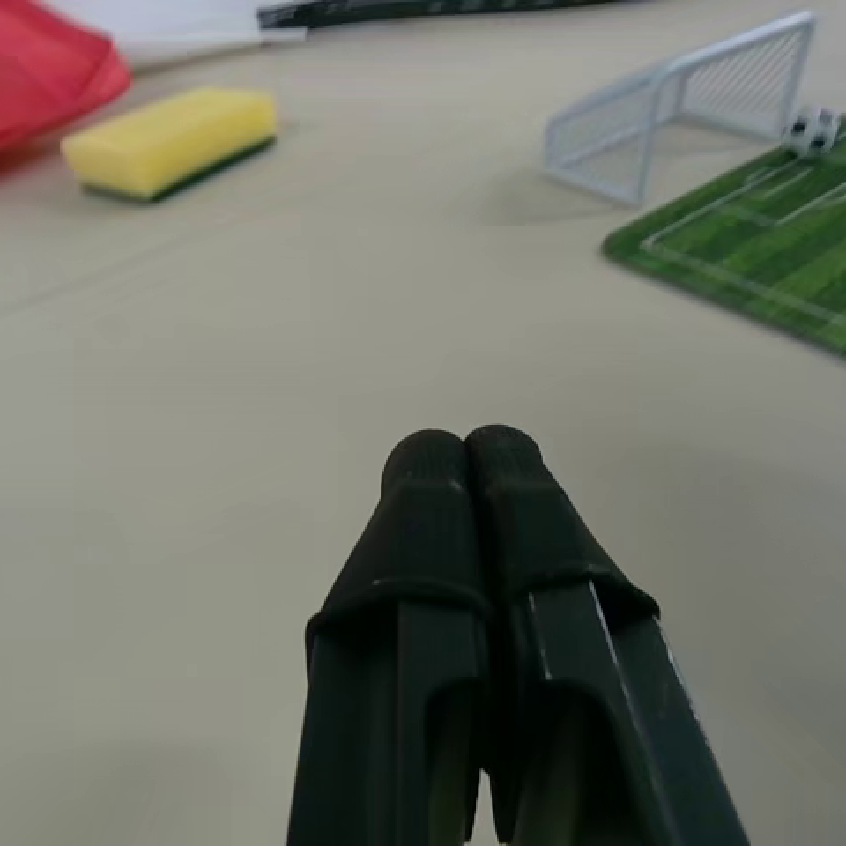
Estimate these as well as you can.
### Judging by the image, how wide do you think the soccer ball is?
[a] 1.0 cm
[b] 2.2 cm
b

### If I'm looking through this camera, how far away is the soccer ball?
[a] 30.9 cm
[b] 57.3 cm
a

